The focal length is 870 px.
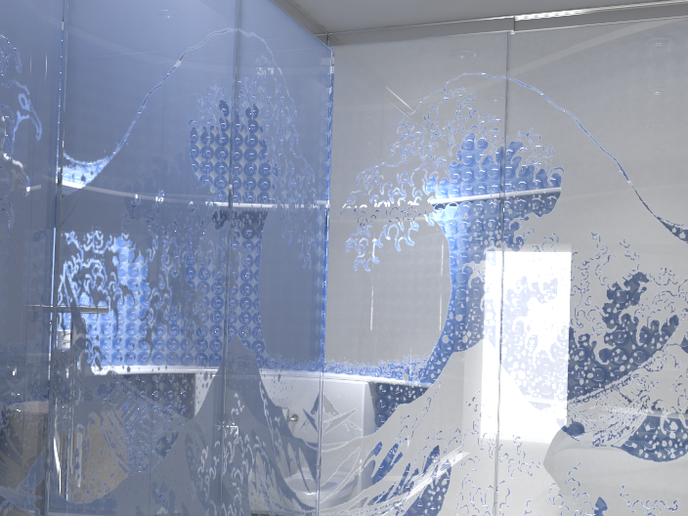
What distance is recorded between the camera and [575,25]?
411 centimetres

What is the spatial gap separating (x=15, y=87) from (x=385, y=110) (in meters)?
2.33

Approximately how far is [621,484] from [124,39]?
9.27 ft

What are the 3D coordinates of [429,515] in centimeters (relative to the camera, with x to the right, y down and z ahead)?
(41, 124, 416)

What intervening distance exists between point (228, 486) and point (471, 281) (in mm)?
1519

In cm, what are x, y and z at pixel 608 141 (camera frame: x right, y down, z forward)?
(119, -53, 404)

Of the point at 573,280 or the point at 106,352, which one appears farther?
the point at 573,280

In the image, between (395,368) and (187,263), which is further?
(395,368)

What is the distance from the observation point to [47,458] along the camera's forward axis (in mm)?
2435

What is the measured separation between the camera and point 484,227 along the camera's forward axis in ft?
13.7

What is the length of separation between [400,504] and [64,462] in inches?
83.5

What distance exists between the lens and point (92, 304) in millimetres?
2624

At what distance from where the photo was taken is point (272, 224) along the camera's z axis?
385 centimetres

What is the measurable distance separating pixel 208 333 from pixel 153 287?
448 millimetres

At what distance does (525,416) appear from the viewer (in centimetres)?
407

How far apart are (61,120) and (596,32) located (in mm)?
2613

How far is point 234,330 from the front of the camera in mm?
3502

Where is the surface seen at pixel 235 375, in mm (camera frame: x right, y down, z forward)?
(-446, 482, 3513)

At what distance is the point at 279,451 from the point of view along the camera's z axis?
156 inches

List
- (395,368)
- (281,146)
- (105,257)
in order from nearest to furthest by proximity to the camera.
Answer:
(105,257) < (281,146) < (395,368)

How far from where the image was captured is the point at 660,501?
3.86 meters

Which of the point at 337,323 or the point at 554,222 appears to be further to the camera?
the point at 337,323

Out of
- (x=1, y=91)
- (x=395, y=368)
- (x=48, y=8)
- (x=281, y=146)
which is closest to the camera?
(x=1, y=91)
